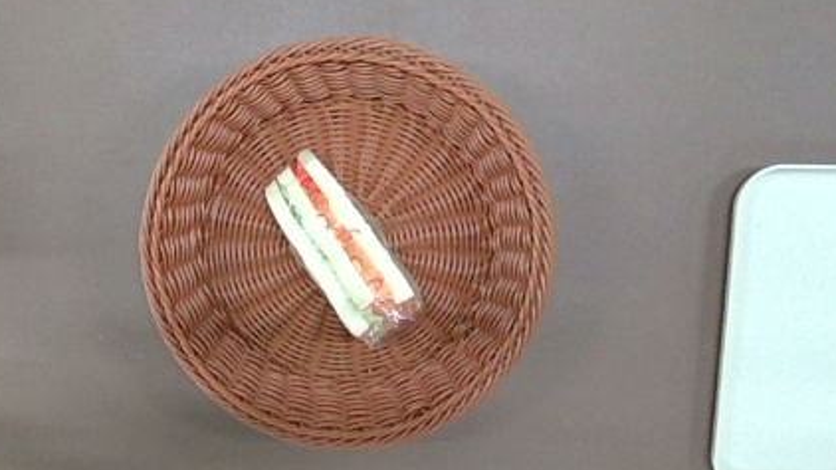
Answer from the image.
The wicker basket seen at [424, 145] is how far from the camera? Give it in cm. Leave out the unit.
57.5
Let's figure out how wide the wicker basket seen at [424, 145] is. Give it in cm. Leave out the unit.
29.1
